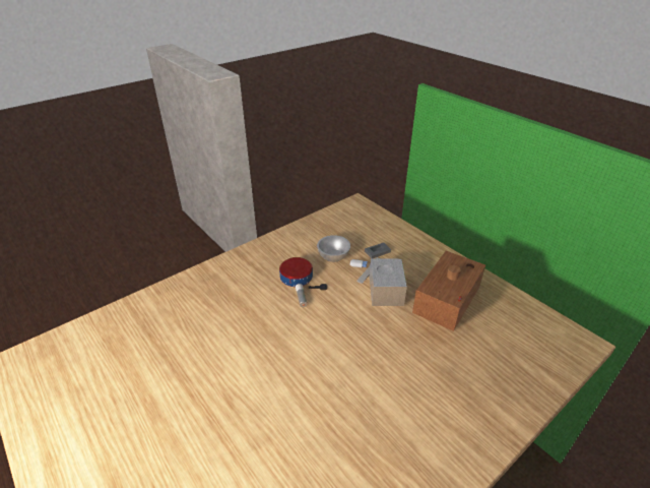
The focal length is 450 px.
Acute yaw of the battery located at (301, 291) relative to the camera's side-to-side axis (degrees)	78
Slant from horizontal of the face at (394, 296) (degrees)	90
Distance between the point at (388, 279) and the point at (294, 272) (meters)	0.24
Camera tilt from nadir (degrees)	52
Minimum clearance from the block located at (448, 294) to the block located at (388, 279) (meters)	0.03
